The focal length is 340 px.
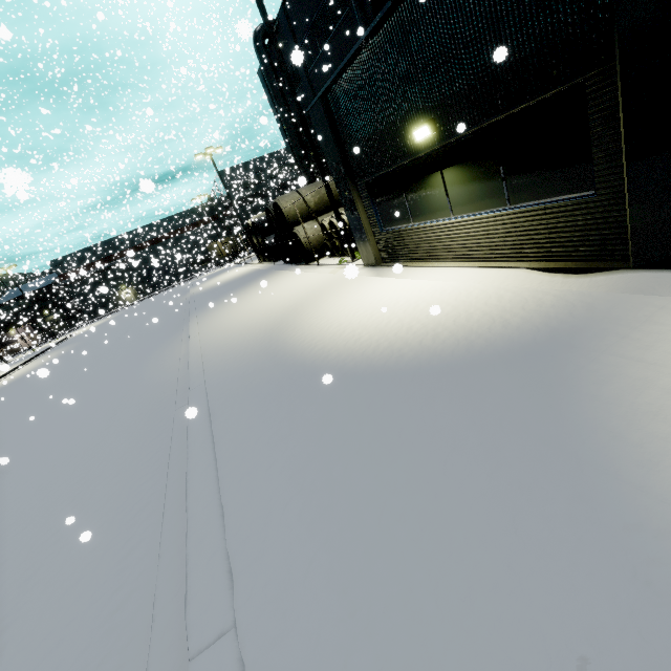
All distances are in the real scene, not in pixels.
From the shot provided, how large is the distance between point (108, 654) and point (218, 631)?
1.25 m

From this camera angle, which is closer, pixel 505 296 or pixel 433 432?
pixel 433 432

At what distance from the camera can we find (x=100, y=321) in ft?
158

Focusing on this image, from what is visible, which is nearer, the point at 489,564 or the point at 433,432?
the point at 489,564

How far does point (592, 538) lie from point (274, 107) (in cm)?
3705

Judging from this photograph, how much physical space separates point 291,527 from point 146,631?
1425 mm

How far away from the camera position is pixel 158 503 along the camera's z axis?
164 inches

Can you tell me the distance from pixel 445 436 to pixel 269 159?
238ft

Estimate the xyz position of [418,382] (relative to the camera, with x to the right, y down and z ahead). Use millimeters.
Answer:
(972, 544, 3914)

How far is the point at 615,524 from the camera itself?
1912mm

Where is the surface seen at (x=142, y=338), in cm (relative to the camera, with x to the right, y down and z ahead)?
(-1014, 14, 1759)

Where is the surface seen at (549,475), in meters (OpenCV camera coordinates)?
(1.49, 0.97, 2.33)

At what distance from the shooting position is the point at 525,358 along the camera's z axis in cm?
357

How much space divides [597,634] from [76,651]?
379 centimetres

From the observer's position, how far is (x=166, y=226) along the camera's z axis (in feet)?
198

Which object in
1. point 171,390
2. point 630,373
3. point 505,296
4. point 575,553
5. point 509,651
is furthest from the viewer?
point 171,390

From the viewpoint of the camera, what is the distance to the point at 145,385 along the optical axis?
30.5ft

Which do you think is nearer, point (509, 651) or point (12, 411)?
point (509, 651)

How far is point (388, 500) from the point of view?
8.62 ft

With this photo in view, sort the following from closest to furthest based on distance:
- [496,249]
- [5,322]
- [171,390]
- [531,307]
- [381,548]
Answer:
[381,548], [531,307], [496,249], [171,390], [5,322]

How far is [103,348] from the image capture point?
19734mm

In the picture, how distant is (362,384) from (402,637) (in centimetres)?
274

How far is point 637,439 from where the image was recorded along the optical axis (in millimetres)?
2311
